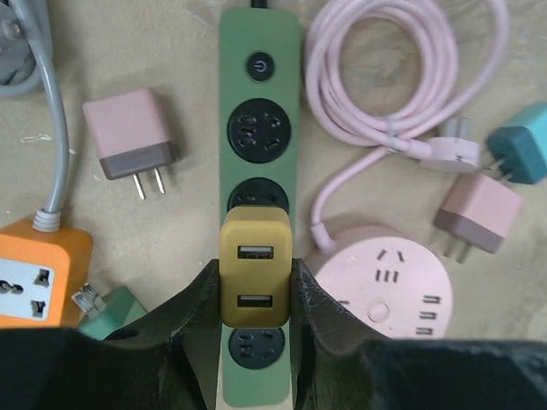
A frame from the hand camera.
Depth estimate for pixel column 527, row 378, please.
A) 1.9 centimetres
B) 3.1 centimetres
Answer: B
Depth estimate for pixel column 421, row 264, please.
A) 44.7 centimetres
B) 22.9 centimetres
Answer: B
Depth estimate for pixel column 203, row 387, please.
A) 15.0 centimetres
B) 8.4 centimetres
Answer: B
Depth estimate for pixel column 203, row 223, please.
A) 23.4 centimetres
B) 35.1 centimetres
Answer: A
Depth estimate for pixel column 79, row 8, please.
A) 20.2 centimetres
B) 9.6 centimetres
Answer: A
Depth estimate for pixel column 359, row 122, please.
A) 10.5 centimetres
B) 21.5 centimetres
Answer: B
